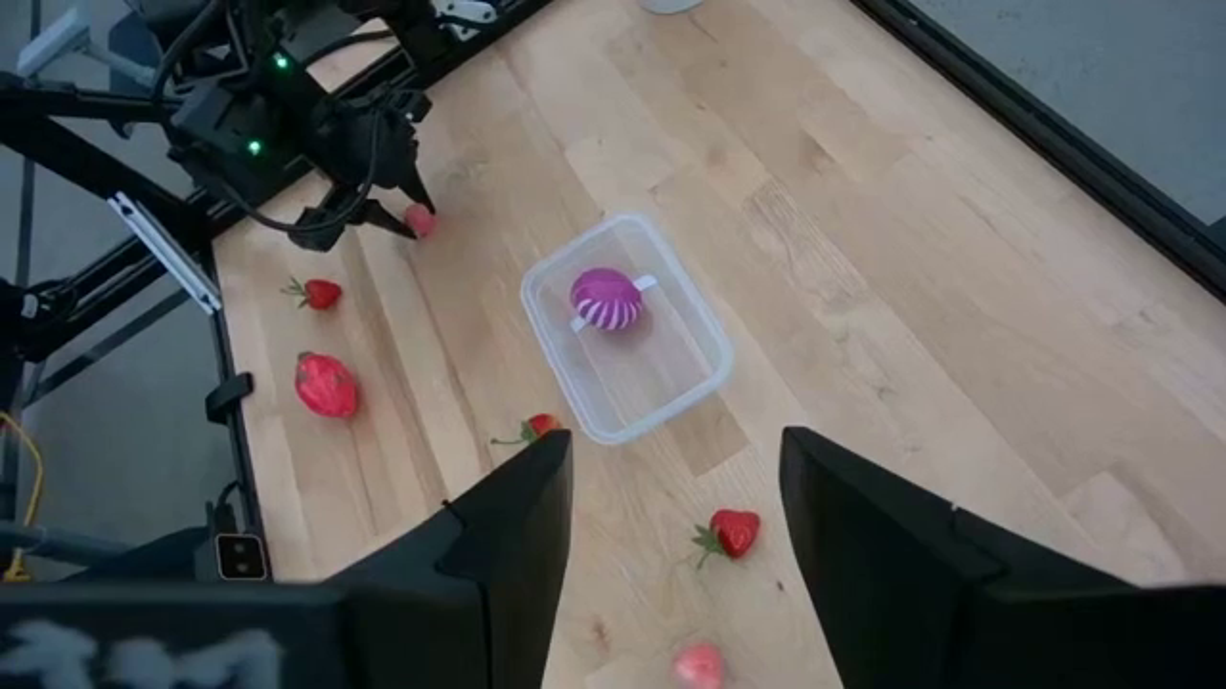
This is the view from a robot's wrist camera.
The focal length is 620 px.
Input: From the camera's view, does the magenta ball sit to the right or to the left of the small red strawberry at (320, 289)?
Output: Right.
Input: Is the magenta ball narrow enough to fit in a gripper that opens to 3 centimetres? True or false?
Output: False.
